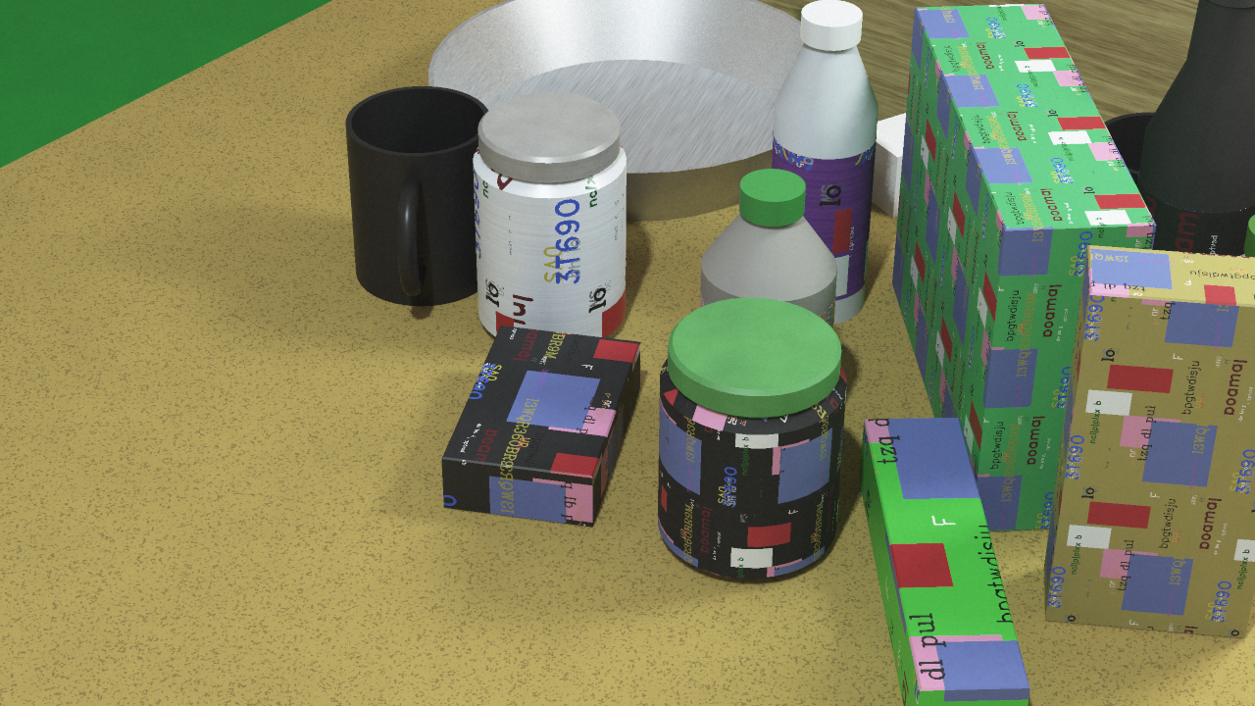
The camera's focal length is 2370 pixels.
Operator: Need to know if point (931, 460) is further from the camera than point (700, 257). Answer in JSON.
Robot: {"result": false}
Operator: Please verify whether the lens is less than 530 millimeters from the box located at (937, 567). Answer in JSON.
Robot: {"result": false}
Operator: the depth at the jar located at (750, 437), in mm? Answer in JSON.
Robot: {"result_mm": 1016}
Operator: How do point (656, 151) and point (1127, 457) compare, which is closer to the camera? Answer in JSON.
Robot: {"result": "point (1127, 457)"}
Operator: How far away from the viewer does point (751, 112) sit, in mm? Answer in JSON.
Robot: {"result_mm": 1423}
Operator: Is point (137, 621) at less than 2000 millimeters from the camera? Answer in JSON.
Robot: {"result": true}
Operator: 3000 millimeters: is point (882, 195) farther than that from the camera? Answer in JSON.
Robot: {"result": false}
